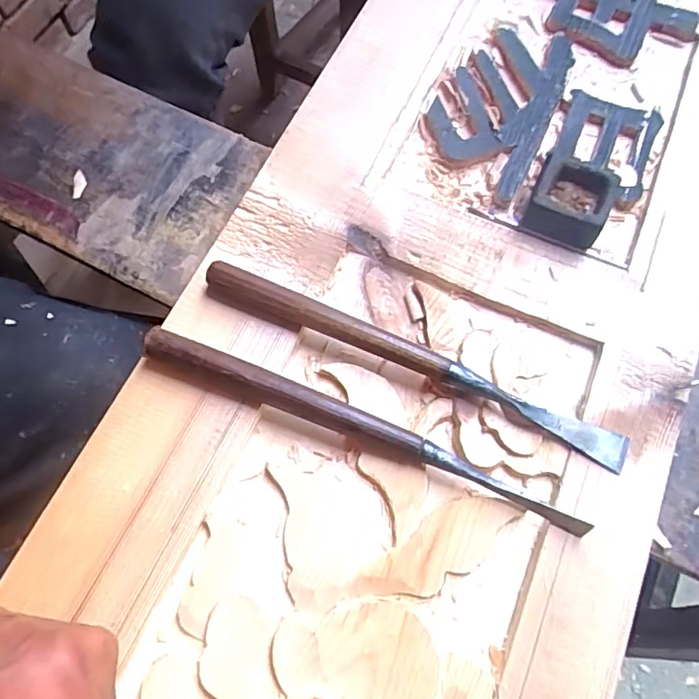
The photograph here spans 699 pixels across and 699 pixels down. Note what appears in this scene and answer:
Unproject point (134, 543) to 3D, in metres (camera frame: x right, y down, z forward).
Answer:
(-0.111, 0.100, 0.275)

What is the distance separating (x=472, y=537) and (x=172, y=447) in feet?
0.559

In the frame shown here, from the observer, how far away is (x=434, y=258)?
336 millimetres

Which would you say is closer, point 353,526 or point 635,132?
point 353,526

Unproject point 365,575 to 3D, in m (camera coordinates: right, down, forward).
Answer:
(0.008, 0.117, 0.277)

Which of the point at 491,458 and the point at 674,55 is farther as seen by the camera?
the point at 674,55

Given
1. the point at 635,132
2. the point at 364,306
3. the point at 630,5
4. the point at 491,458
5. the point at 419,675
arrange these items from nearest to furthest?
the point at 419,675 → the point at 491,458 → the point at 364,306 → the point at 635,132 → the point at 630,5

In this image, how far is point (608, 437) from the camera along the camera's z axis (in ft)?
0.968

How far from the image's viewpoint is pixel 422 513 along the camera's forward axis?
288 mm

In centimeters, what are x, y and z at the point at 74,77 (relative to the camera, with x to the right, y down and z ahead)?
(-23.0, -22.6, 44.4)

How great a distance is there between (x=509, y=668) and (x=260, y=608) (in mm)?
126

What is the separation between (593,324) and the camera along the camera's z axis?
0.323 m

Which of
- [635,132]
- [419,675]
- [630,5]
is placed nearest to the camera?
[419,675]

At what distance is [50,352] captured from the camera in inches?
13.59

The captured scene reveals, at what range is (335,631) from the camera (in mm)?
267

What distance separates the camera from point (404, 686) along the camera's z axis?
0.850 ft

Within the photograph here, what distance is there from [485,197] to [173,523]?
280mm

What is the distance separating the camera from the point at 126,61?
1.798ft

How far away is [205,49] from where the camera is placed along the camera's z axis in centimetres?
55.9

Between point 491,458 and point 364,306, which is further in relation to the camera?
point 364,306

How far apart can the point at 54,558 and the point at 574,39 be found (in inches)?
19.38

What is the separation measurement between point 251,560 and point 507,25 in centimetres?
42.4

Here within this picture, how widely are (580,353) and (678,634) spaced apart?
1.155ft
